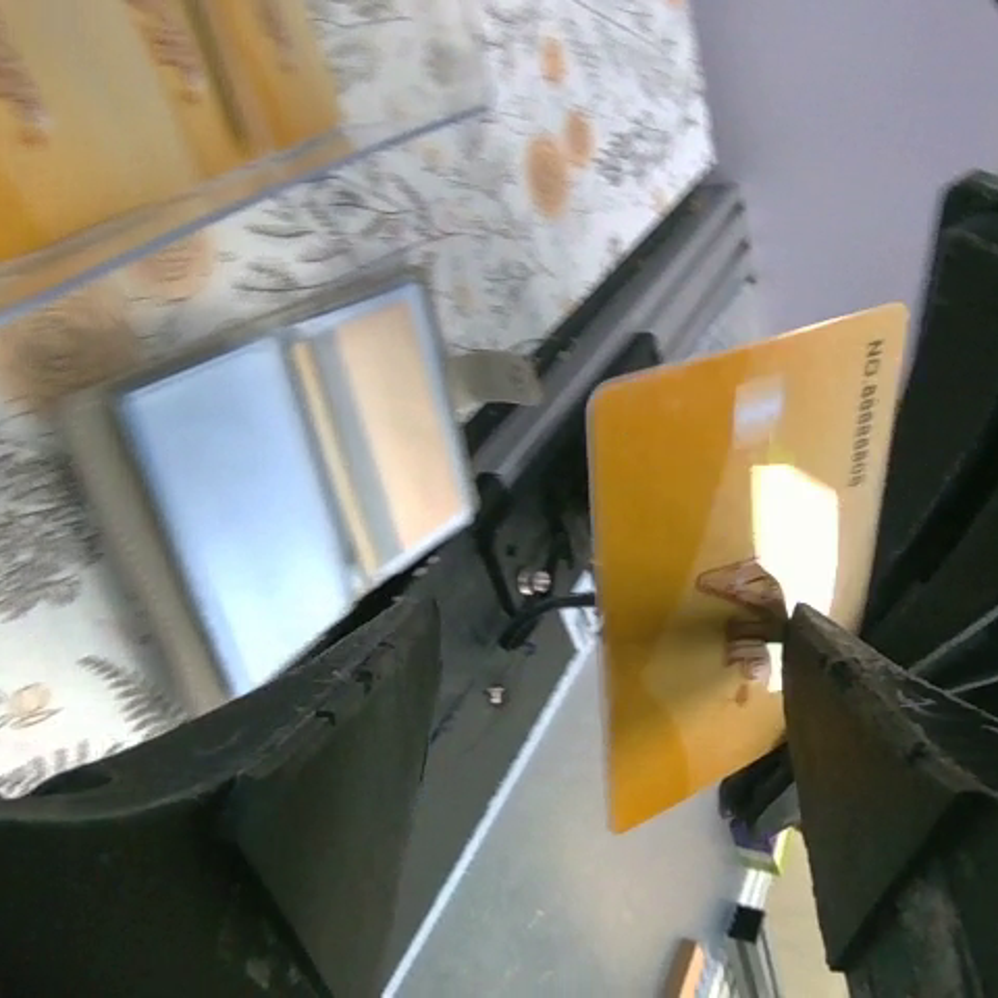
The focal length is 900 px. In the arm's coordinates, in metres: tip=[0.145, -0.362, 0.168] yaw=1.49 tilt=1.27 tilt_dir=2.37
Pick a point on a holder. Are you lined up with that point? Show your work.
Holder: pixel (48, 260)
Spot straight below the gripper: (602, 621)
Error right in the image ~ -0.001 m
Error up in the image ~ 0.073 m
Image right, in the arm's axes = (cos(yaw), sin(yaw)) = (cos(1.49), sin(1.49)) = (0.081, 0.997)
Image up, in the arm's axes = (-sin(yaw), cos(yaw)) = (-0.997, 0.081)
Move = error right * image right + error up * image up = -0.001 * (0.081, 0.997) + 0.073 * (-0.997, 0.081) = (-0.073, 0.005) m
New position = tip + move = (0.145, -0.362) + (-0.073, 0.005) = (0.072, -0.357) m
Length of the move = sqrt((-0.073)**2 + 0.005**2) = 0.073 m
Lined up (within 0.02 m)? 0.073 >= 0.02, so no
